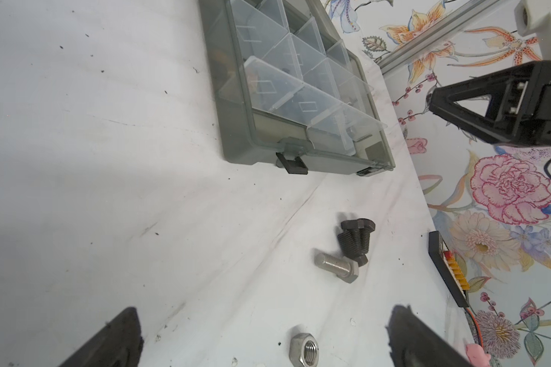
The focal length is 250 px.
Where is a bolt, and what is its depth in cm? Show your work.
Pixel: (343, 267)
Endpoints: (314, 260), (358, 274)
Apparent size = sqrt((358 - 314)^2 + (274 - 260)^2) = 46 px
Real size ≈ 5.2 cm
Depth = focal length * real size / apparent size = 250 * 5.2 / 46 = 28.3 cm
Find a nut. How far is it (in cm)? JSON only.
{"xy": [303, 344], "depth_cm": 20.9}
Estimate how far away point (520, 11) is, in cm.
25.8
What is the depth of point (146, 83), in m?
0.201
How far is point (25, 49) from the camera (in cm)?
15.2
